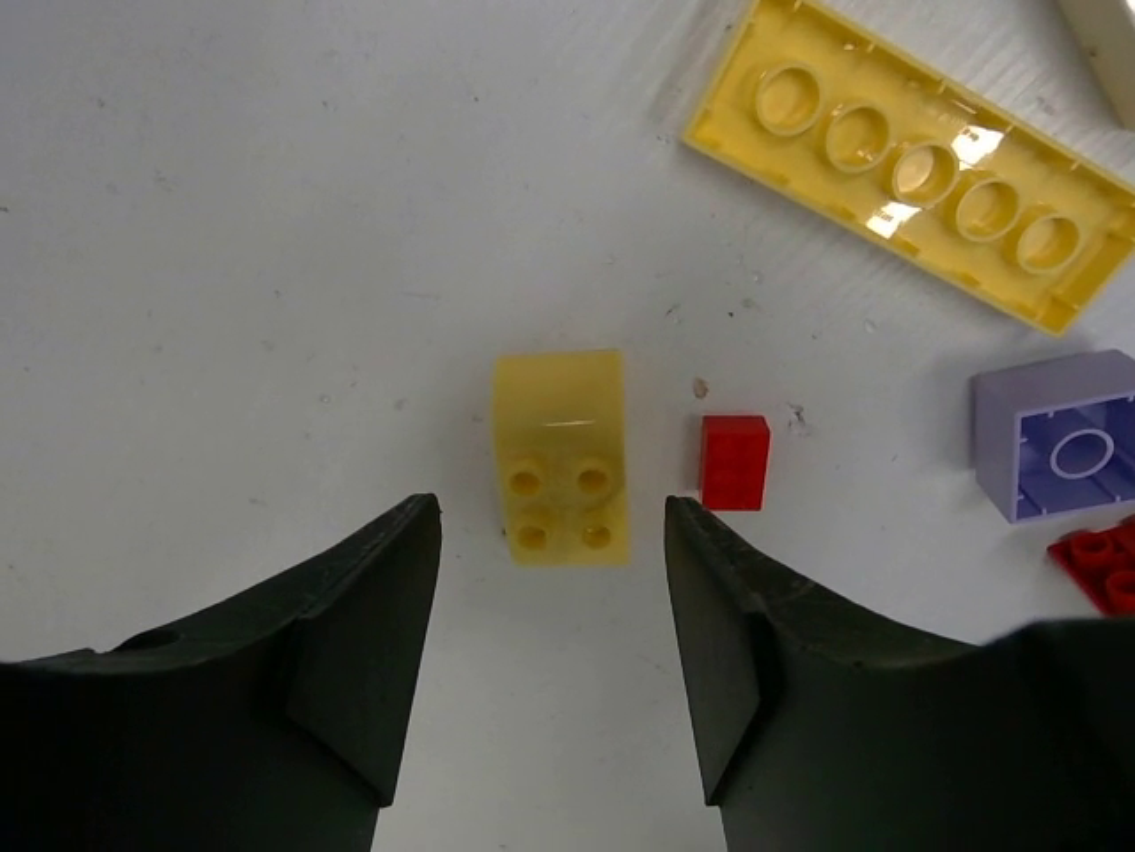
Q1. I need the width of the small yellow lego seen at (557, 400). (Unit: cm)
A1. 3.0

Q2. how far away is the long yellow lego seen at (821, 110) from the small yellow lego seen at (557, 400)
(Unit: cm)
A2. 8.1

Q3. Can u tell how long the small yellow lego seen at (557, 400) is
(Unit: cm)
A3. 5.3

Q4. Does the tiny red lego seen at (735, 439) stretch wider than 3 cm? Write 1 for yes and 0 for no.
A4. 0

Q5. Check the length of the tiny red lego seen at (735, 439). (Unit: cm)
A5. 2.5

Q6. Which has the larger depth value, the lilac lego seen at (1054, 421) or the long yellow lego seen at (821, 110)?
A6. lilac lego

